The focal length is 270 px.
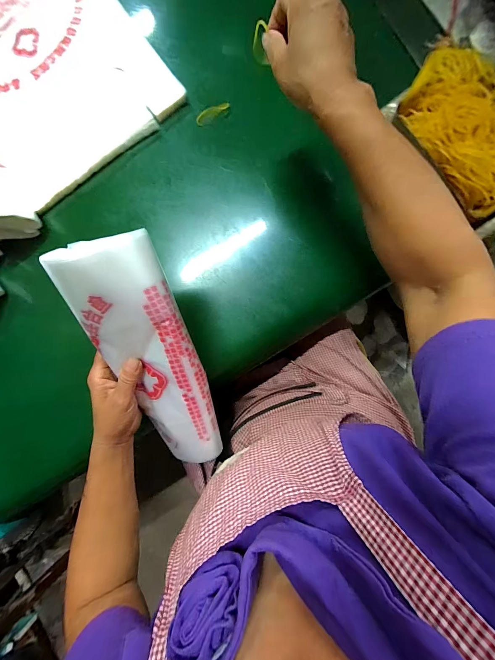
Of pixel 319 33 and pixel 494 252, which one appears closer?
pixel 319 33

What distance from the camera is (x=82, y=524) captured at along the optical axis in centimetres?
31.0

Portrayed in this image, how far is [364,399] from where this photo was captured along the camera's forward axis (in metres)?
0.454

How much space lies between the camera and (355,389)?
463 millimetres

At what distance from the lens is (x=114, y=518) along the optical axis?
1.048 ft

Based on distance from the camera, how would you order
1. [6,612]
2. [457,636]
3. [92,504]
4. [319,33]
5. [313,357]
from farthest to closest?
1. [6,612]
2. [313,357]
3. [92,504]
4. [319,33]
5. [457,636]

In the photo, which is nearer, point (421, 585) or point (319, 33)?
point (421, 585)

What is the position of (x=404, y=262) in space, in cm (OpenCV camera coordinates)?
(14.5, -6.2, 24.9)

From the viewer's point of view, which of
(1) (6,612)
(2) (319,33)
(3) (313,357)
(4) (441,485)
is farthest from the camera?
(1) (6,612)

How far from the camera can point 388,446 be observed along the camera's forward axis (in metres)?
0.216

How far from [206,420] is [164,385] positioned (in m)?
0.076

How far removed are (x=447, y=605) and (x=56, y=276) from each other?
341 mm

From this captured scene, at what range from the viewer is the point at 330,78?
228mm

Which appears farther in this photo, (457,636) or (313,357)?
(313,357)

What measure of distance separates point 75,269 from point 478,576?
330 mm

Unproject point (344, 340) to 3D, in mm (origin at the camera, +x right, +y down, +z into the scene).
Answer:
(178, 19, 492)

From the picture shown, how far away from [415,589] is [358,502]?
0.053 meters

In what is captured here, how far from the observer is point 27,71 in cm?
42.4

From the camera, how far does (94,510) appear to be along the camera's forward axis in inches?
12.29

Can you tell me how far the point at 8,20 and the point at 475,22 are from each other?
2.188 feet

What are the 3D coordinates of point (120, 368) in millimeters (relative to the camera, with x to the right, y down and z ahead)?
(-143, 43, 303)

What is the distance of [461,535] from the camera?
5.73 inches

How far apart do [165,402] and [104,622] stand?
22.4 centimetres
